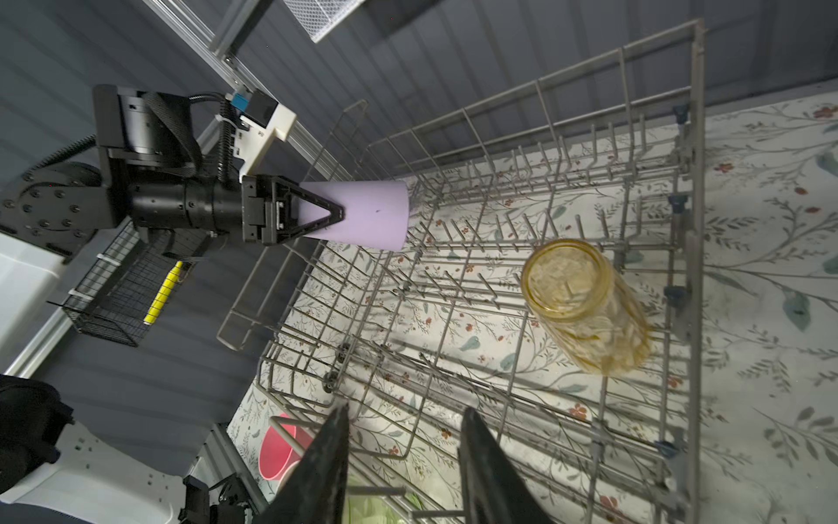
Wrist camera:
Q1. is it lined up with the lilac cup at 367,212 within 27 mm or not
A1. no

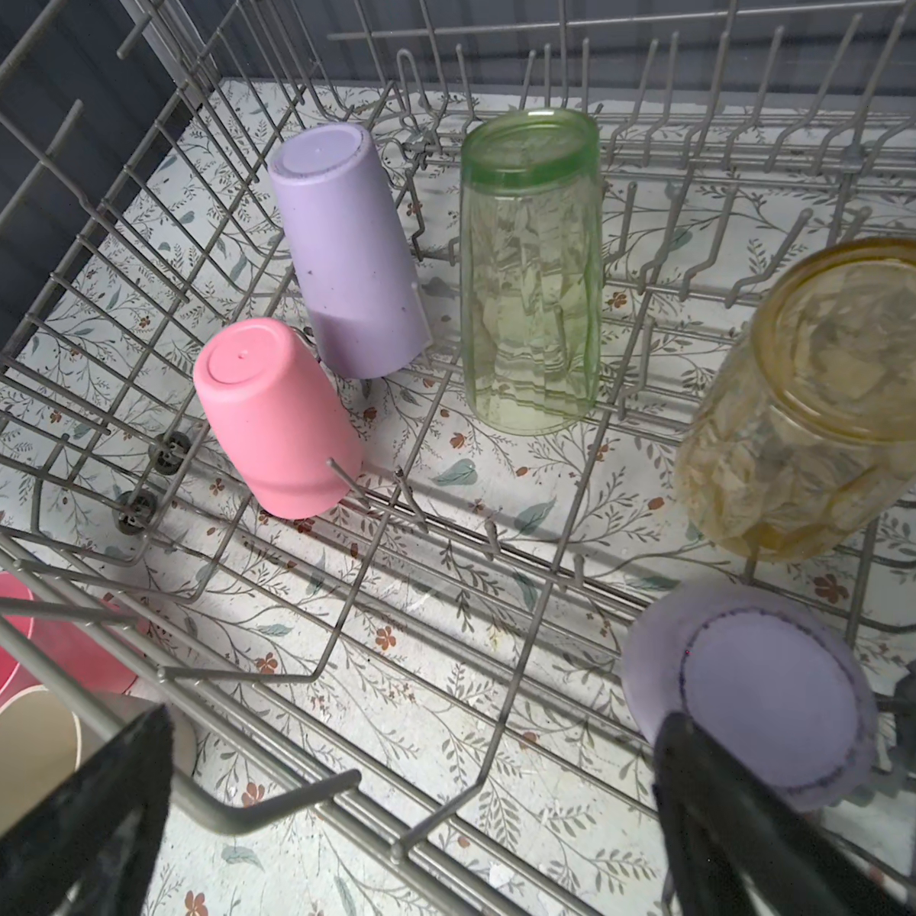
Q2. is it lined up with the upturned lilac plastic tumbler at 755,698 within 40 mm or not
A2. no

